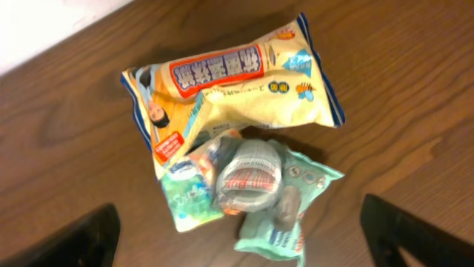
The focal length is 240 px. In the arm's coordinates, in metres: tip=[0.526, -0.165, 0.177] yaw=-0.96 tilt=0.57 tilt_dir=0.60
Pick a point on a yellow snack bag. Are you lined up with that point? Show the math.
Yellow snack bag: pixel (255, 84)
Spot straight below the gripper: (234, 190)
Gap right in the image ≈ 0.020 m
Gap up in the image ≈ 0.098 m
Image right, in the arm's axes = (cos(yaw), sin(yaw)) = (cos(-0.96), sin(-0.96)) = (0.574, -0.819)
Image up, in the arm's axes = (-sin(yaw), cos(yaw)) = (0.819, 0.574)
Move = gap right × image right + gap up × image up = 0.020 × (0.574, -0.819) + 0.098 × (0.819, 0.574) = (0.092, 0.040) m
Target = tip + move = (0.526, -0.165) + (0.092, 0.040) = (0.618, -0.125) m
Length of the move = √(0.092² + 0.040²) = 0.100 m
Lined up (within 0.02 m)? 0.100 ≥ 0.02, so no
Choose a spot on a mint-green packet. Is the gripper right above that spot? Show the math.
Mint-green packet: pixel (278, 245)
Spot straight below the gripper: (234, 190)
Gap right in the image ≈ 0.043 m
Gap up in the image ≈ -0.055 m
Image right, in the arm's axes = (cos(yaw), sin(yaw)) = (cos(-0.96), sin(-0.96)) = (0.574, -0.819)
Image up, in the arm's axes = (-sin(yaw), cos(yaw)) = (0.819, 0.574)
Move = gap right × image right + gap up × image up = 0.043 × (0.574, -0.819) + (-0.055) × (0.819, 0.574) = (-0.020, -0.067) m
Target = tip + move = (0.526, -0.165) + (-0.020, -0.067) = (0.506, -0.232) m
Length of the move = √((-0.020)² + (-0.067)²) = 0.070 m
Lined up (within 0.02 m)? 0.070 ≥ 0.02, so no
